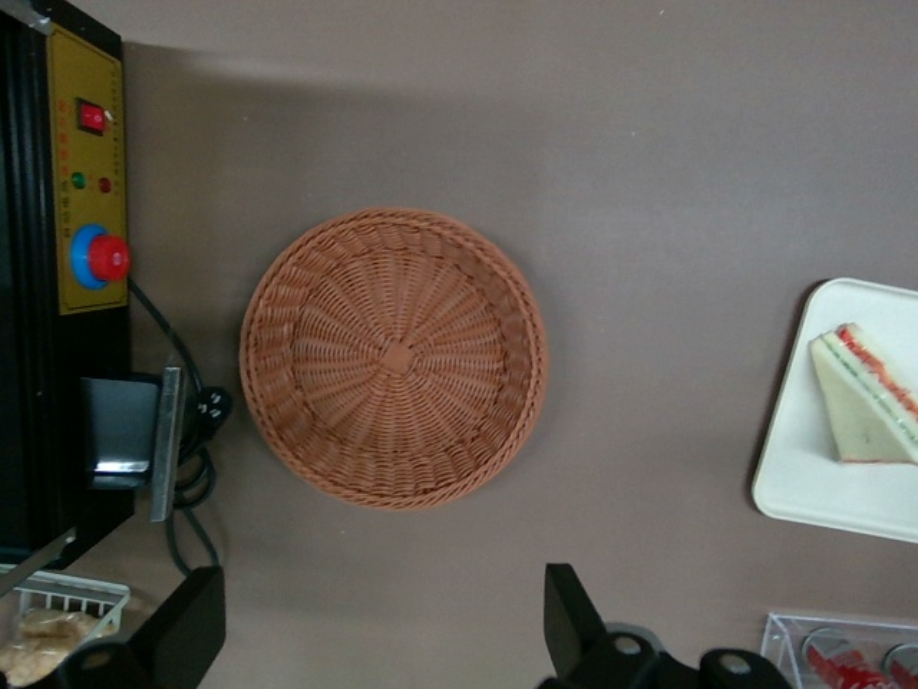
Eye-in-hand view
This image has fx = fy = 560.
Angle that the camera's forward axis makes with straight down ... 8°
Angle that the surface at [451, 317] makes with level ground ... 3°
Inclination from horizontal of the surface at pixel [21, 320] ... 52°
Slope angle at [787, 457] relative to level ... 0°
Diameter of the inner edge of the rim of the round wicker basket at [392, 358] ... 26.9 cm
